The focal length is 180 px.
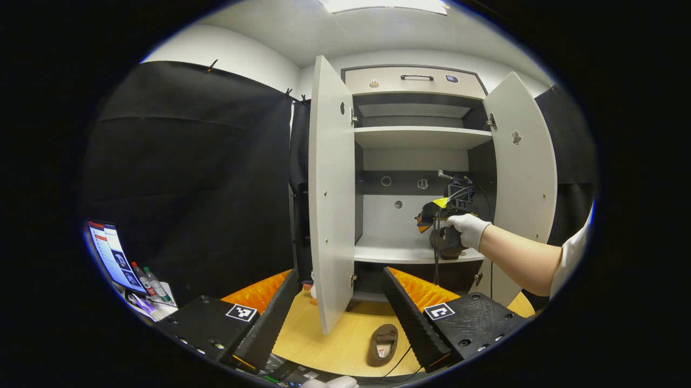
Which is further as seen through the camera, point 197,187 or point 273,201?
point 273,201

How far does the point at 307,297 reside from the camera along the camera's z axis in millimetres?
681

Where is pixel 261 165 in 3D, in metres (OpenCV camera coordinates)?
(-0.483, -0.202, 0.903)

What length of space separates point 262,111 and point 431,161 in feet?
3.210

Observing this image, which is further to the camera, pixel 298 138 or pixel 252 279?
pixel 298 138

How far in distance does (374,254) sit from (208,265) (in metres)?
0.798

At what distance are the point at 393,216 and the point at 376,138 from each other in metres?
0.405

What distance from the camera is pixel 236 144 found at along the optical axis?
2.385 feet

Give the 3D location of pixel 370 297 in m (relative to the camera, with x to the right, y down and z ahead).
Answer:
(0.097, 0.438, 0.545)

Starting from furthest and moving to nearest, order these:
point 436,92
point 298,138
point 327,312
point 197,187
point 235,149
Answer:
point 298,138 > point 235,149 > point 197,187 > point 436,92 > point 327,312

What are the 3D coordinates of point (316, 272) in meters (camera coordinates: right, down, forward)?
(-0.049, 0.150, 0.270)

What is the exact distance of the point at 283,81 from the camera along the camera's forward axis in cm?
129.8

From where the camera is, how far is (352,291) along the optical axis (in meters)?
0.541

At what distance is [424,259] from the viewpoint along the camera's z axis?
0.467 metres

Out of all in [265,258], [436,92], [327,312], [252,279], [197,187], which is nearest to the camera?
[327,312]

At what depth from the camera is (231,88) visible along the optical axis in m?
0.586

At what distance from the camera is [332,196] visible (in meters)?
0.329

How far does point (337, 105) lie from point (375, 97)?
243 millimetres

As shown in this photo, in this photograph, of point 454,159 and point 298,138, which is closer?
point 454,159

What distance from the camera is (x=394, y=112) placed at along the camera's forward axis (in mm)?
634

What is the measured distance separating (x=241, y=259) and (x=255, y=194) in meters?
0.432

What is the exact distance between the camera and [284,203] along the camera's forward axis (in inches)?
43.33

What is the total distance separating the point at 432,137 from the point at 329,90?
382 mm
